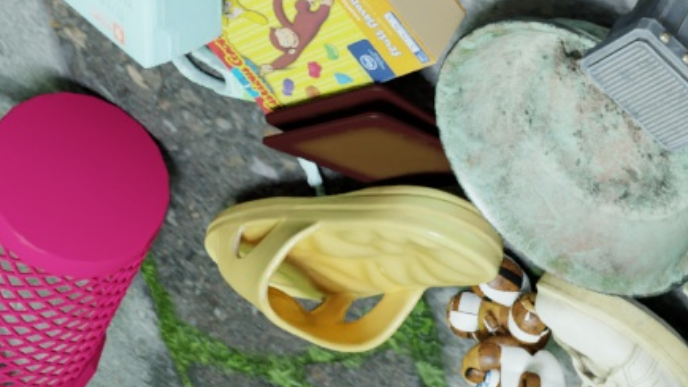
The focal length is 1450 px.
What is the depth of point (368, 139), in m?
0.787
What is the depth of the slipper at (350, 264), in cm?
88.8
